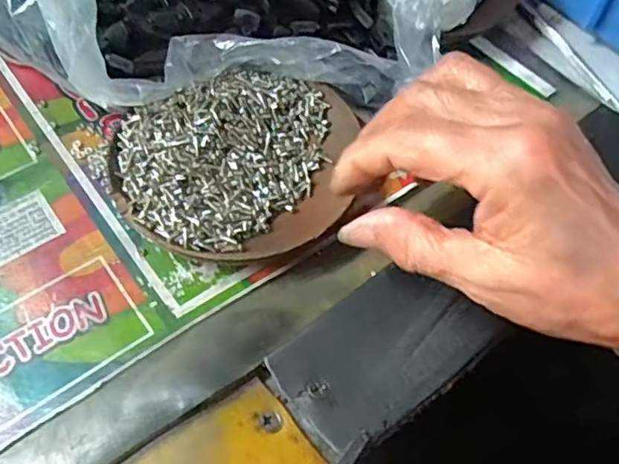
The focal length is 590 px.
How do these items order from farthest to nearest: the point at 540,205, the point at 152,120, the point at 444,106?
the point at 152,120, the point at 444,106, the point at 540,205

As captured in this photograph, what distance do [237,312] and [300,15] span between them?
6.42 inches

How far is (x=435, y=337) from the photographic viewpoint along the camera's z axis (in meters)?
0.236

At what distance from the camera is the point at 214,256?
0.796ft

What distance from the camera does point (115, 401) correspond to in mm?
218

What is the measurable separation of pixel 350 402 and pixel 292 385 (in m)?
0.023

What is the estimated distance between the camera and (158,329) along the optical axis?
0.775ft

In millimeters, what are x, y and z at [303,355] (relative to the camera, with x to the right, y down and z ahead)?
(-2, 48, 226)

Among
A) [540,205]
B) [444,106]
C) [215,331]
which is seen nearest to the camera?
[540,205]

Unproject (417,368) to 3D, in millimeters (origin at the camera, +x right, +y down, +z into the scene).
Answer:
(42, 53, 229)

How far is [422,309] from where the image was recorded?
0.796 ft

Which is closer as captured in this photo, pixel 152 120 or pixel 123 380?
pixel 123 380

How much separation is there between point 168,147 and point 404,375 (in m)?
0.140

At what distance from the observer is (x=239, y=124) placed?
0.891 ft

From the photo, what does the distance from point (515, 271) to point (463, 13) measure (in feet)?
0.588

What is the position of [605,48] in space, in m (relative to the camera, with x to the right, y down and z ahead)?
(0.176, -0.109, 0.348)

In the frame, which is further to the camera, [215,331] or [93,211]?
[93,211]

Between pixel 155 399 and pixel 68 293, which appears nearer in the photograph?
pixel 155 399

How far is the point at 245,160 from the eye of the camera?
0.267 metres

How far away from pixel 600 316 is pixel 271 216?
13.6 centimetres

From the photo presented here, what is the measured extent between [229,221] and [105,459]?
0.340 feet

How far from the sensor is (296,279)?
0.255 m

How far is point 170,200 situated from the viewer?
0.250 meters
